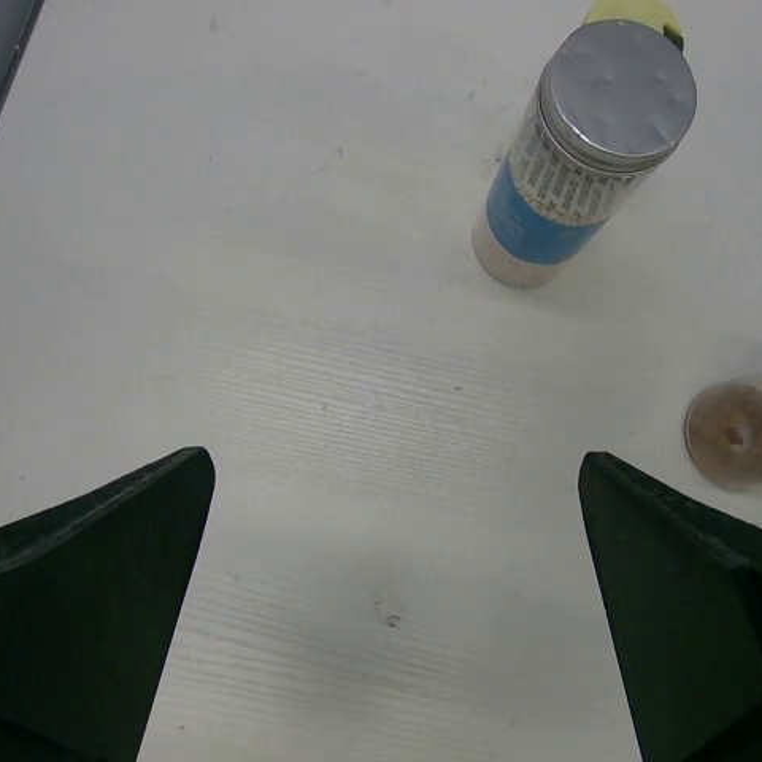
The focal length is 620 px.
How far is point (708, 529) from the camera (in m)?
0.094
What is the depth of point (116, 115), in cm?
36.1
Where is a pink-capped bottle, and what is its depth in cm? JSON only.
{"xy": [759, 429], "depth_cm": 30.5}
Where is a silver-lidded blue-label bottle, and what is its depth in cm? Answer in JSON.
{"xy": [610, 110], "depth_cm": 22.2}
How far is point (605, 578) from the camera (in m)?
0.131
